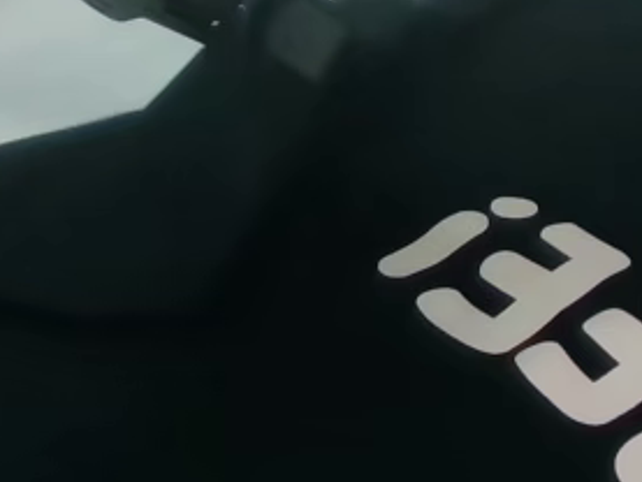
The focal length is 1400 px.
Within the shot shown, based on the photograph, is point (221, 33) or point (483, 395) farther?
point (221, 33)

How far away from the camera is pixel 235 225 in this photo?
1.408ft

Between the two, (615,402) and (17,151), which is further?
(17,151)

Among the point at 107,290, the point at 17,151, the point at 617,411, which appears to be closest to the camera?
the point at 617,411

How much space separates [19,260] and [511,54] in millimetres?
191

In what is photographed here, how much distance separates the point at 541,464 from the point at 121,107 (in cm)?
25.4

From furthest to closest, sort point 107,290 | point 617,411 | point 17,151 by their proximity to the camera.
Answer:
1. point 17,151
2. point 107,290
3. point 617,411

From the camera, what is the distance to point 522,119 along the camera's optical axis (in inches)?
18.32

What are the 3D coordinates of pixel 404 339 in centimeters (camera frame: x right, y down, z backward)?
(2.2, 2.6, -37.6)

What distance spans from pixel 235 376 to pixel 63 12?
29.3 cm

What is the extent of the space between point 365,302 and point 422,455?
0.215 feet

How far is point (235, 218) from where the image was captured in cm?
43.3

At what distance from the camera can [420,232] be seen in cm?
41.7

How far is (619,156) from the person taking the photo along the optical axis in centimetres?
43.8

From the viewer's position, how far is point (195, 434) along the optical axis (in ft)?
1.164

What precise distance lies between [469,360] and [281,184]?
0.106m

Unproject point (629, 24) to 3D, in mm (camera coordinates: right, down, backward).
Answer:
(110, -78, -512)

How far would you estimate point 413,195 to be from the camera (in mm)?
435

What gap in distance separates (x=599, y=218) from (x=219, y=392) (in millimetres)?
125

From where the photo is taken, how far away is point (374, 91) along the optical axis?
492mm

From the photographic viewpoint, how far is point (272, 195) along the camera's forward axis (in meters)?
0.441

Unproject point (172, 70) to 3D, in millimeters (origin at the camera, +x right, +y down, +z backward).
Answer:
(-58, -67, -547)

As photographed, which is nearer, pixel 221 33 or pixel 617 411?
pixel 617 411
